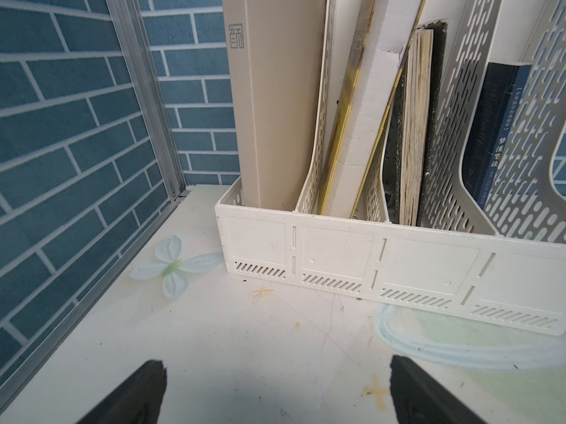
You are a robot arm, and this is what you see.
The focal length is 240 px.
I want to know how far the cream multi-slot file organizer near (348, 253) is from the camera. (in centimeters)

I'd say 22.8cm.

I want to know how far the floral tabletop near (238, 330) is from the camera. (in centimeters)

I'd say 22.5cm.

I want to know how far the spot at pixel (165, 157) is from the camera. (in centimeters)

I'd say 47.9cm.

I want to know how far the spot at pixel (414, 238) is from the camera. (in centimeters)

I'd say 20.4cm.

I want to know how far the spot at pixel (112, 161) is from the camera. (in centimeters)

I'd say 37.3cm.

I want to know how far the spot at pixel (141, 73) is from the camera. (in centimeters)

I'd say 41.0cm.

